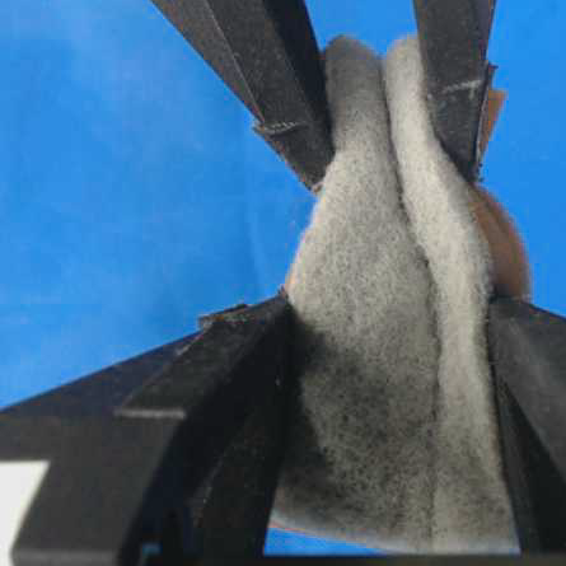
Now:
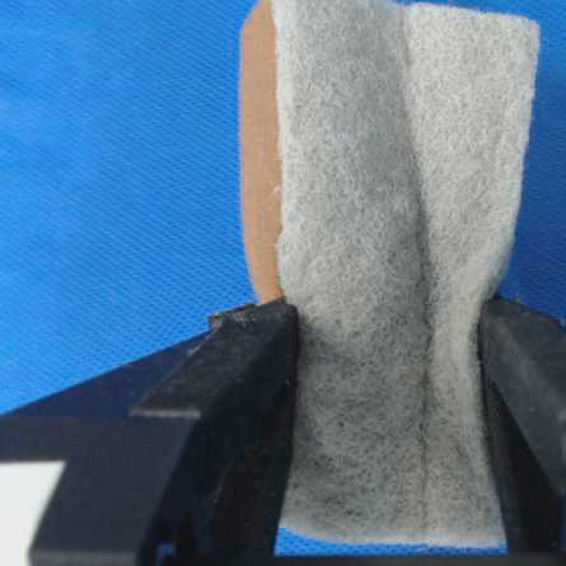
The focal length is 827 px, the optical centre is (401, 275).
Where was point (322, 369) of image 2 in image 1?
moved
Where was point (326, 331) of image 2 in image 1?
moved
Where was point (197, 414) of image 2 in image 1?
on the gripper
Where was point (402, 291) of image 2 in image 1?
moved
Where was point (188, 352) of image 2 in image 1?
on the gripper
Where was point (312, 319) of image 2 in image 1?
moved
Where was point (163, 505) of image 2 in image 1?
on the gripper
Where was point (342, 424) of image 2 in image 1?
moved
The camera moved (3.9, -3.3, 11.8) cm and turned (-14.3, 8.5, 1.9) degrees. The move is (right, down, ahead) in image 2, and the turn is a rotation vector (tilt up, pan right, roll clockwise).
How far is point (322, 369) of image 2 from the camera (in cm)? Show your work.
Match in image 1: it moved, so can't triangulate
Depth by eye ≈ 13.6 cm
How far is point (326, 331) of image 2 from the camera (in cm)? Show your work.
Match in image 1: it moved, so can't triangulate
Depth by eye ≈ 13.5 cm
